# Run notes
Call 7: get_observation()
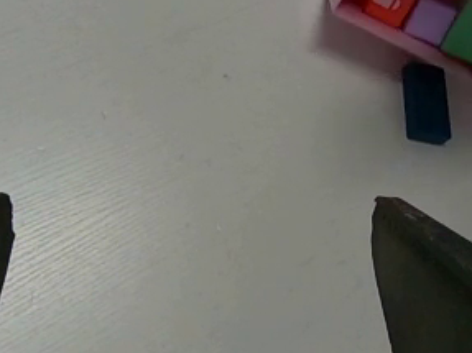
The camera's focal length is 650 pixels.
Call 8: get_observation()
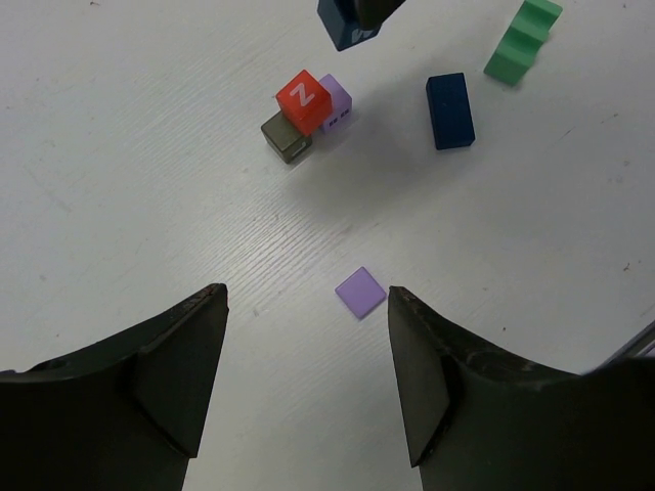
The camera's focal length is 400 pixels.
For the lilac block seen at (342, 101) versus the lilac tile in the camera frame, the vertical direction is up.
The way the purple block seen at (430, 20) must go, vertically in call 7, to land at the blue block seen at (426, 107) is down.
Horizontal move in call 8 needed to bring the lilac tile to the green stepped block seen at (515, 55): right.
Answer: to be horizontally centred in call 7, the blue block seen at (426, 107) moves left.
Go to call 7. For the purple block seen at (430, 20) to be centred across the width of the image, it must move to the left.
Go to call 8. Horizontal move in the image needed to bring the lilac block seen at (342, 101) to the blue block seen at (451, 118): right.
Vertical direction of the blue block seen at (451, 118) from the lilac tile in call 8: up
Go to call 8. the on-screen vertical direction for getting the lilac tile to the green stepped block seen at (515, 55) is up
